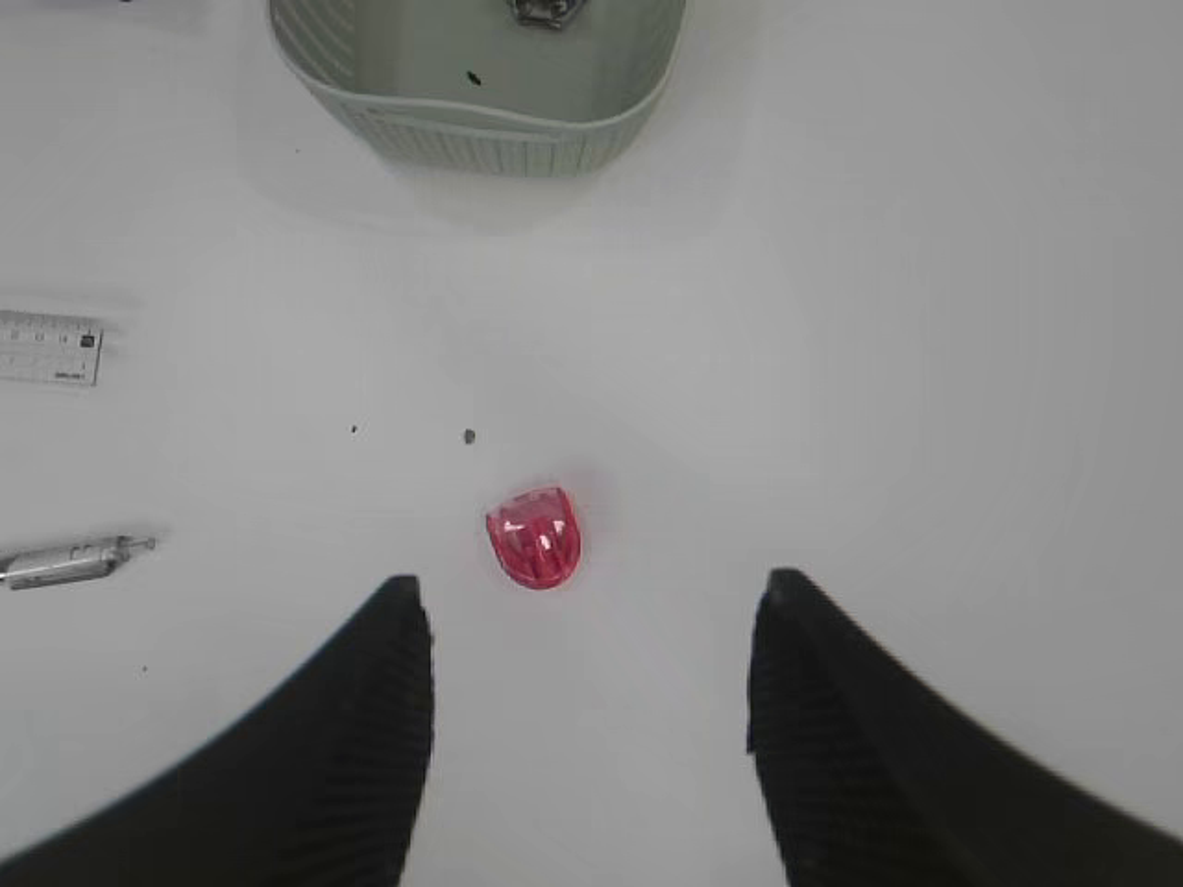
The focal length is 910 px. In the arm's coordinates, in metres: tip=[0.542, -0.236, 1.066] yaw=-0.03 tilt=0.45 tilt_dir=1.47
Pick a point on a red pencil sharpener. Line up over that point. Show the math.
Red pencil sharpener: pixel (538, 540)
Where the gripper would land: (553, 479)
Offset right in the picture ≈ -0.007 m
Offset up in the picture ≈ -0.024 m
Picture right, in the arm's axes = (cos(yaw), sin(yaw)) = (cos(-0.03), sin(-0.03)) = (1.000, -0.030)
Picture up, in the arm's axes = (-sin(yaw), cos(yaw)) = (0.030, 1.000)
Move = offset right × picture right + offset up × picture up = -0.007 × (1.000, -0.030) + (-0.024) × (0.030, 1.000) = (-0.008, -0.024) m
Target = tip + move = (0.542, -0.236) + (-0.008, -0.024) = (0.534, -0.260) m
Length of the move = √((-0.008)² + (-0.024)²) = 0.025 m
Lined up before the move (within 0.02 m)? 0.025 ≥ 0.02, so no
